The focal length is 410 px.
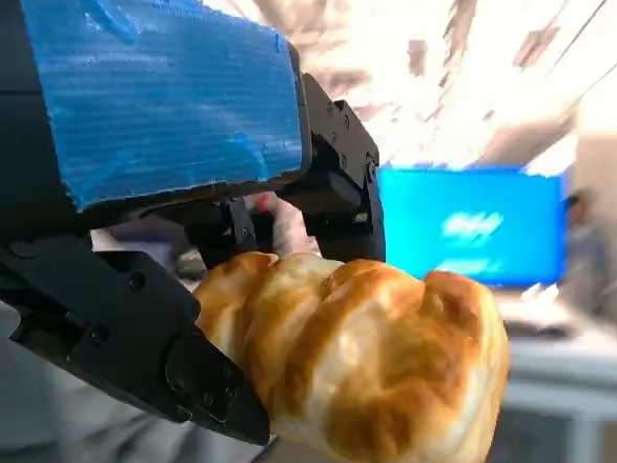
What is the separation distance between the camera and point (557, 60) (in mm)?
3952

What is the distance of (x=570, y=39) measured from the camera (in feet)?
11.93

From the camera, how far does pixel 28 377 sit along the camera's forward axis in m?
0.94

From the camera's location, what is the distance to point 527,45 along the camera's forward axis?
3747 mm

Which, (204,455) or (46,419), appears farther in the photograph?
(204,455)

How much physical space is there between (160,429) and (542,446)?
1.10m

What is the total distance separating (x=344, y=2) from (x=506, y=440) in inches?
125.80

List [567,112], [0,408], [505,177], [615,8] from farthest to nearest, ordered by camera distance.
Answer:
[567,112] > [615,8] > [505,177] > [0,408]

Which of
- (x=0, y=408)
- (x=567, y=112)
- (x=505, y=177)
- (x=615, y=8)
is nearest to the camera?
(x=0, y=408)

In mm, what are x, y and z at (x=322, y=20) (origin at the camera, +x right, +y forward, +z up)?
(113, 3469, 1766)

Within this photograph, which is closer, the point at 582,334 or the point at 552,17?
the point at 582,334

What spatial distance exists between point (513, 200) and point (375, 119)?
3988mm

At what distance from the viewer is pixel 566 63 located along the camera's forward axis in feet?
13.06

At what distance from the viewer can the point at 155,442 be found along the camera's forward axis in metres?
1.24

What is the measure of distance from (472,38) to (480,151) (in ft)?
5.15

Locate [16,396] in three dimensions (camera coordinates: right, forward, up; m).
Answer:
(-0.688, 0.940, -0.387)

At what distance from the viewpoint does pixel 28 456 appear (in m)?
0.95

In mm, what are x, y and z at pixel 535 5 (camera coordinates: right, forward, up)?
(1765, 3242, 1754)

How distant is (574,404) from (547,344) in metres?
0.15

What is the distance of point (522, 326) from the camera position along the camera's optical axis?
113.6 cm

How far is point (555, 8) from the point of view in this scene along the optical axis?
3.28 metres

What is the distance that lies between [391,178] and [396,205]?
0.259ft

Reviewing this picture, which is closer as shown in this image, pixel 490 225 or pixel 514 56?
pixel 490 225
